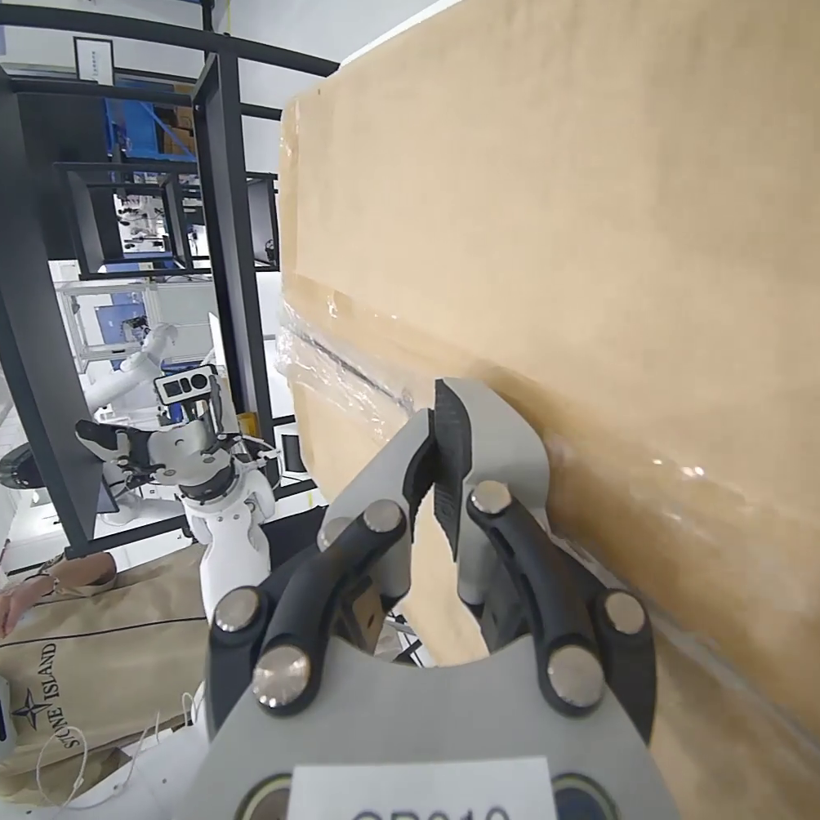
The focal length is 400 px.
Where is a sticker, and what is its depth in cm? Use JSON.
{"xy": [483, 788], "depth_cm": 4.6}
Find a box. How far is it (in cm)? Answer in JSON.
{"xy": [679, 204], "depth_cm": 6.7}
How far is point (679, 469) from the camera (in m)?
0.078
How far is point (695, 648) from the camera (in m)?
0.082
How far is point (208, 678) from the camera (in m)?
0.062
